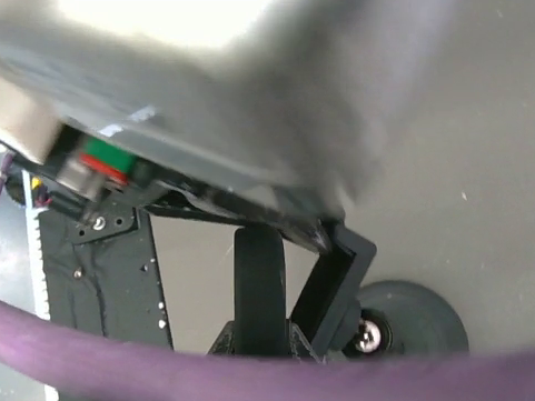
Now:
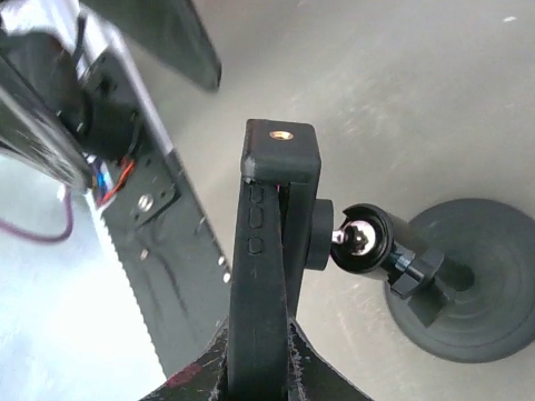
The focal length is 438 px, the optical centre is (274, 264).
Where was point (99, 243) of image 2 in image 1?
[26, 242]
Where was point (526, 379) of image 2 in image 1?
out of view
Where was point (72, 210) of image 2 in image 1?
[1, 193]
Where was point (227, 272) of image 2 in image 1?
[162, 319]
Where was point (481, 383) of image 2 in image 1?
out of view
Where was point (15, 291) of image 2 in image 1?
out of view
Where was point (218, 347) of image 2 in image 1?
on the gripper
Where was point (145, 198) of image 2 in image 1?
[96, 216]
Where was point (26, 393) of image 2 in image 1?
out of view
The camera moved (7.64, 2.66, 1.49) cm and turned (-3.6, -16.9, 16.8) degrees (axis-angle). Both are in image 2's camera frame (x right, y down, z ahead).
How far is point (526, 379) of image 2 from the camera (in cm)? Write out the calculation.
In image 1: out of view, so can't triangulate
Estimated depth ≈ 28.8 cm
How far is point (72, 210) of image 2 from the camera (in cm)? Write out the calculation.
In image 1: (1, 193)
Lens distortion: small
Corrected for the turn = (1, 193) rotated by (3.6, 16.9, -16.8) degrees = (143, 231)
Parallax in x = 143 - 72 = 71 px
Pixels from centre = 143 - 274 = -131 px
Depth = (focal length × move right - pixels from centre × move ahead) / parallax = (438 × 7.64 - (-131) × 1.49) / 71 = (3346.32 - (-195.19)) / 71 = 3541.51 / 71 = 49.9 cm
